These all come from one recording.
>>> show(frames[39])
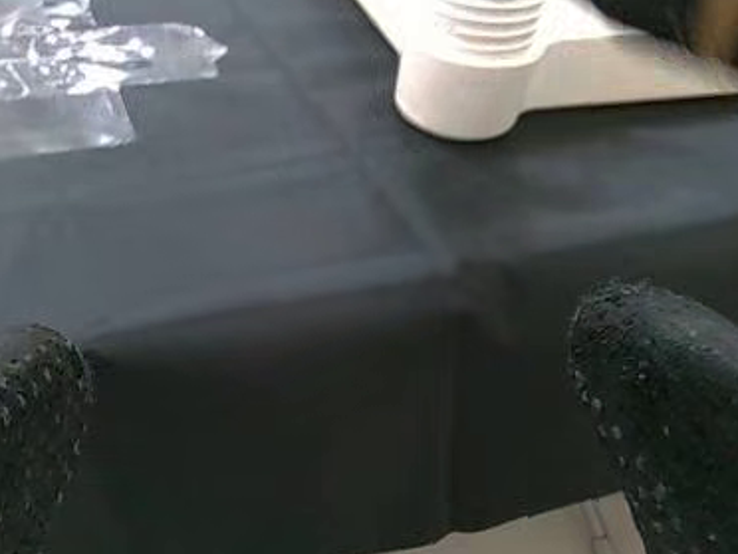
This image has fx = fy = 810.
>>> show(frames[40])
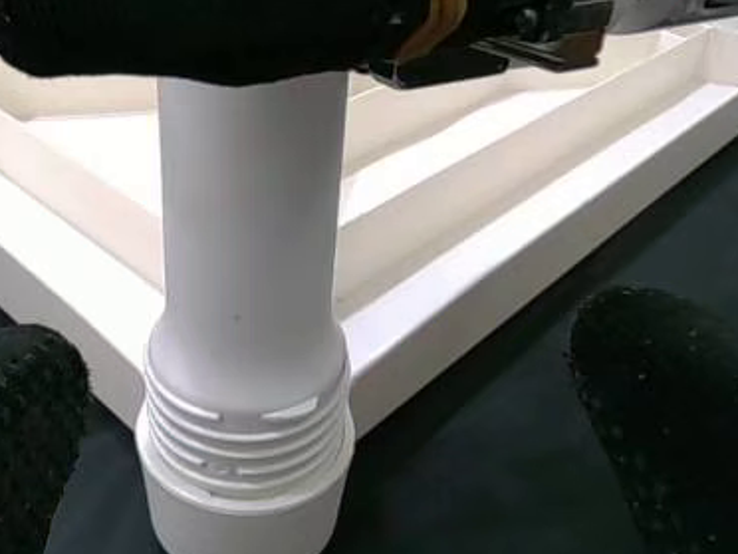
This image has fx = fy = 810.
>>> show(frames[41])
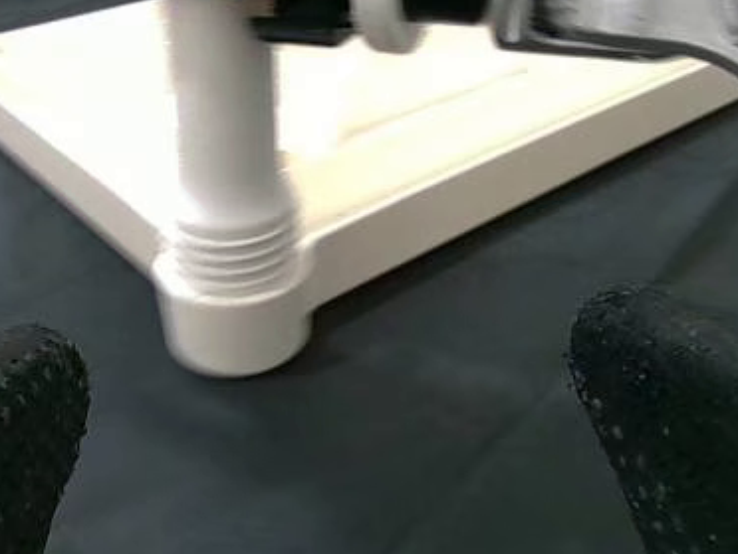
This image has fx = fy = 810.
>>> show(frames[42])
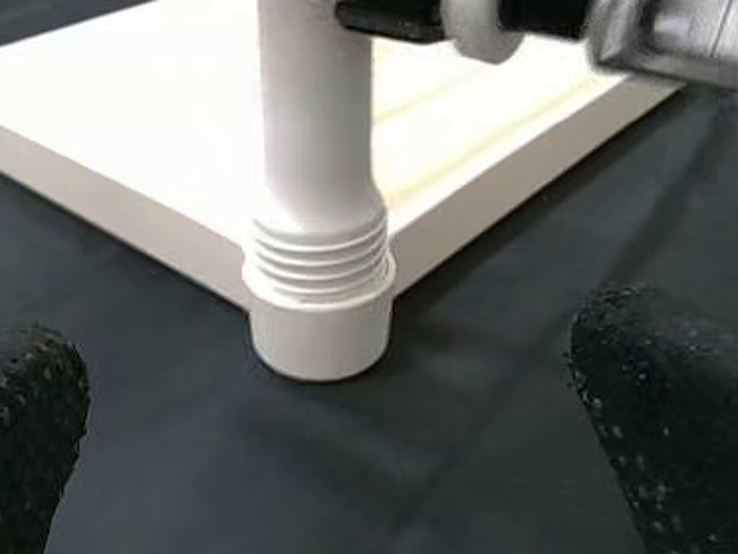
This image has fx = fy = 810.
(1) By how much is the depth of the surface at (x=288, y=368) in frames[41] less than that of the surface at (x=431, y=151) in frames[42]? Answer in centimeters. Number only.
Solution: 12.8
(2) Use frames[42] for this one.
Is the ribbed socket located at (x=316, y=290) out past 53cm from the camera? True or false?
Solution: False
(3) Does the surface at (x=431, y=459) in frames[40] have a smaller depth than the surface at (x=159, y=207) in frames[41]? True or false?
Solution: True
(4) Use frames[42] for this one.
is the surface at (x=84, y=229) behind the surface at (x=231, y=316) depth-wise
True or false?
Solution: True
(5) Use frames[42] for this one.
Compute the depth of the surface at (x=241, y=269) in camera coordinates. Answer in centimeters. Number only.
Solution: 30.3
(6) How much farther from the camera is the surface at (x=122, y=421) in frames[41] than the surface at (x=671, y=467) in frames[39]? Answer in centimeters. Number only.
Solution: 16.0
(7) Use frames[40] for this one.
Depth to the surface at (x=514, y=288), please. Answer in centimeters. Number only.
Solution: 27.7
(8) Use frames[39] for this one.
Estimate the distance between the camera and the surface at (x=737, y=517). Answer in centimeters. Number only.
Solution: 7.5
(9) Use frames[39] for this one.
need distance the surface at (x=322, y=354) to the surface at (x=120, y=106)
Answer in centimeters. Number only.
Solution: 13.5
